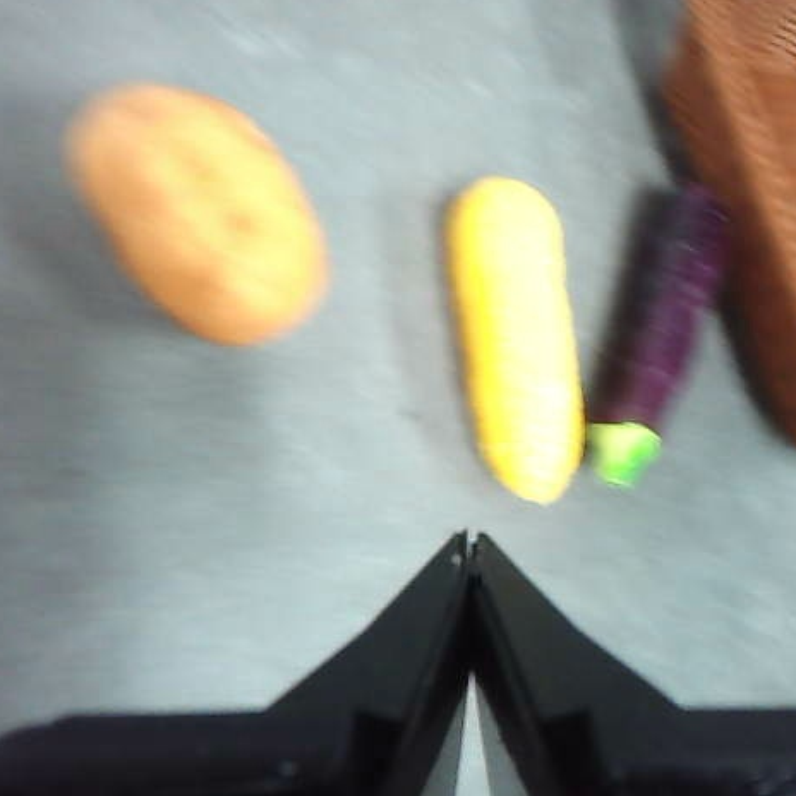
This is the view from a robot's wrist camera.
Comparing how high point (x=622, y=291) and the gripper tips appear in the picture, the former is higher.
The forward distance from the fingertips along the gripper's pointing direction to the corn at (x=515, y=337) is 17.4 cm.
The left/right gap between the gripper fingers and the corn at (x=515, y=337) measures 1.8 cm right.
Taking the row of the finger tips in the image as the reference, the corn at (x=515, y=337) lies above it.
